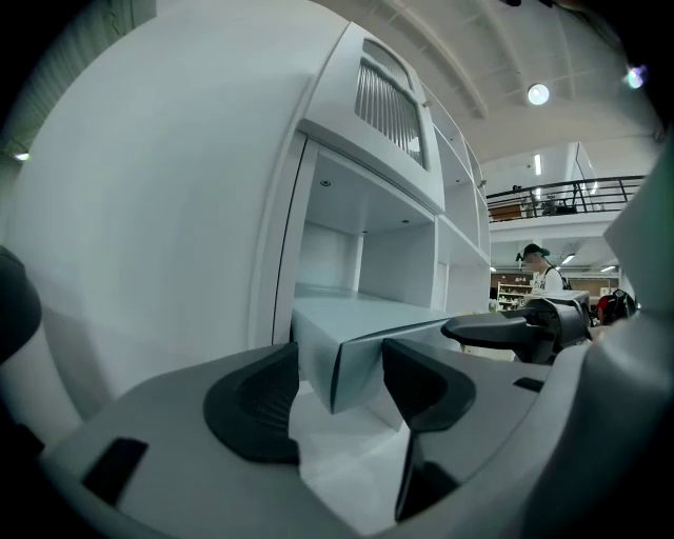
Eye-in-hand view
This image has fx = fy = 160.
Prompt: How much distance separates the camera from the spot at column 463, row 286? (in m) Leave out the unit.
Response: 0.801

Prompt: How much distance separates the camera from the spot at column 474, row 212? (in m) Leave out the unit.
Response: 0.541

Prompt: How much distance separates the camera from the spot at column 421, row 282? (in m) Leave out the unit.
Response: 0.311

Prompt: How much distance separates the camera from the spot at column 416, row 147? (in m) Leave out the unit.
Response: 0.257

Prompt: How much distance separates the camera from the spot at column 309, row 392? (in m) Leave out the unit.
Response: 0.390

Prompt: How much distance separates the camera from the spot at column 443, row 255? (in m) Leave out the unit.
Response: 0.650

